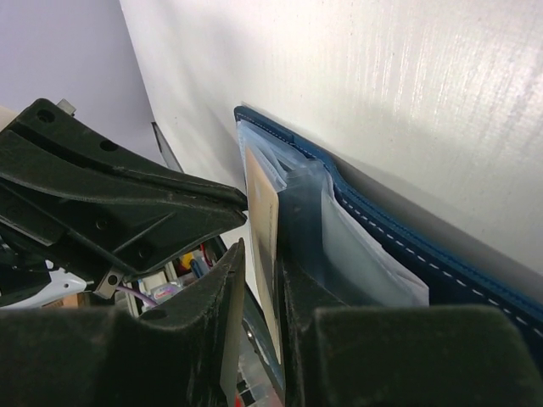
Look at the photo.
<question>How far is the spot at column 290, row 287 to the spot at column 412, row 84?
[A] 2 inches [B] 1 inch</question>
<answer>[A] 2 inches</answer>
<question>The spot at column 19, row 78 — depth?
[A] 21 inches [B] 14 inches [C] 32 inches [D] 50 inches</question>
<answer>[A] 21 inches</answer>
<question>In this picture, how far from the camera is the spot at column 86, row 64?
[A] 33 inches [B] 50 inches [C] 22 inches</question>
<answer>[C] 22 inches</answer>
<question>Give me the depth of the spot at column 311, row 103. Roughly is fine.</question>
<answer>4 inches</answer>
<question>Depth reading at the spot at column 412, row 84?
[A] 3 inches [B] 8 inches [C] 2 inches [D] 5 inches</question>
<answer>[A] 3 inches</answer>
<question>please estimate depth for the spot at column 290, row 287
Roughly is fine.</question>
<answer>4 inches</answer>
